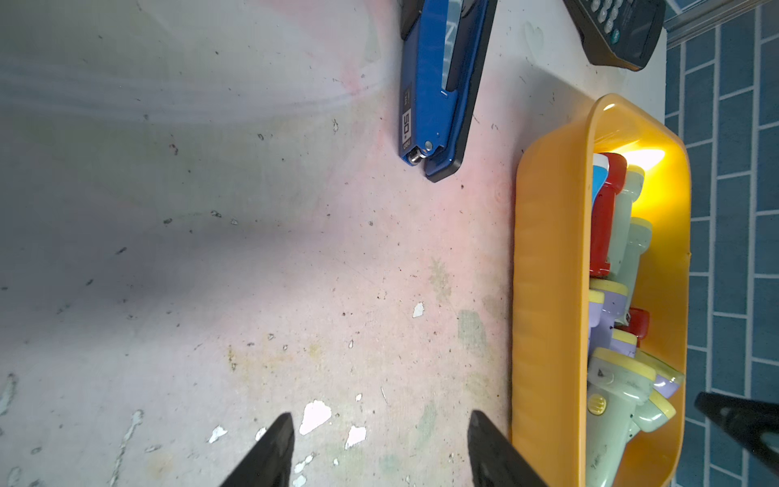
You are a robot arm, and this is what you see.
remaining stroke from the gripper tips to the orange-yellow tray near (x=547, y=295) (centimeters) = 12.1
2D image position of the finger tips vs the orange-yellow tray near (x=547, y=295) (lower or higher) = lower
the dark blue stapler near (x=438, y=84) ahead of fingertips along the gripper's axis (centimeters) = 15.0
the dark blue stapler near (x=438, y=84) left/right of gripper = right
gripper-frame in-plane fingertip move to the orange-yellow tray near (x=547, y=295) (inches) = 5.3 right and 1.3 down
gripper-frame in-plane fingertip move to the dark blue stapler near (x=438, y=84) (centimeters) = 3.9 right and 10.4 up
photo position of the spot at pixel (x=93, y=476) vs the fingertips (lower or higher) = lower
